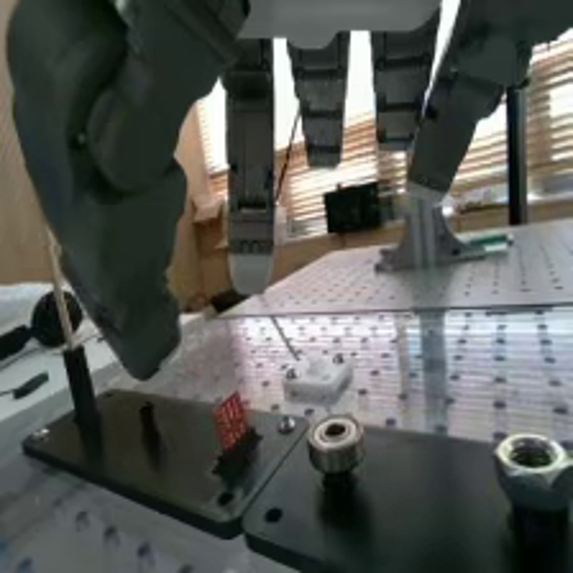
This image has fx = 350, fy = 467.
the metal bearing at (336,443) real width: 2.1 centimetres
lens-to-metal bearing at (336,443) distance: 14.0 centimetres
